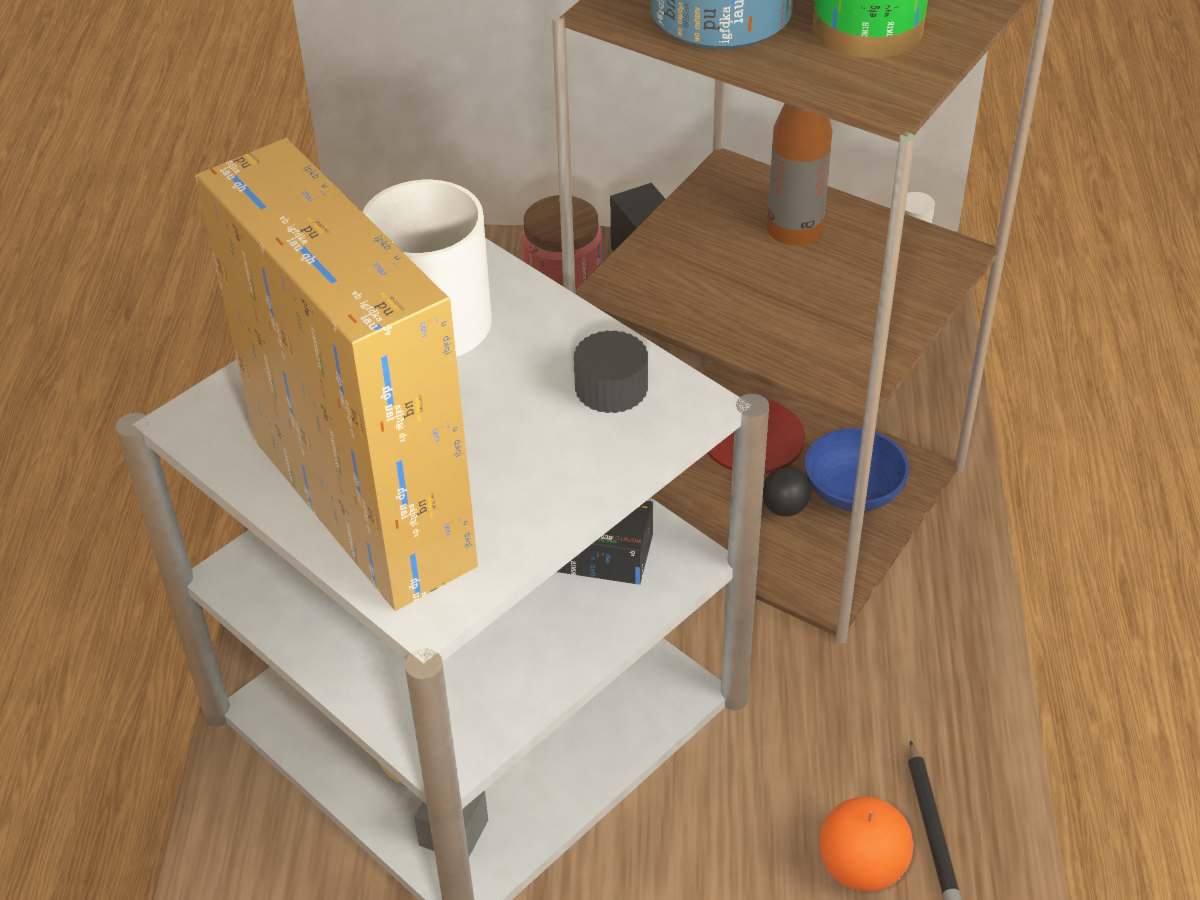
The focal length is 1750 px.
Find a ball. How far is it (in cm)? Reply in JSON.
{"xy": [786, 492], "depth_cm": 140.9}
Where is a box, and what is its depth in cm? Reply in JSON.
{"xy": [344, 368], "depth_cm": 86.6}
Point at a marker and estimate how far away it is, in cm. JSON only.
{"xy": [933, 826], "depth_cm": 122.4}
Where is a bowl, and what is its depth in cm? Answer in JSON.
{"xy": [841, 464], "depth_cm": 146.9}
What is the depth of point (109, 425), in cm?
260.0
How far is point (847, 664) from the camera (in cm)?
133.8
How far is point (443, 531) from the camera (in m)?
0.968
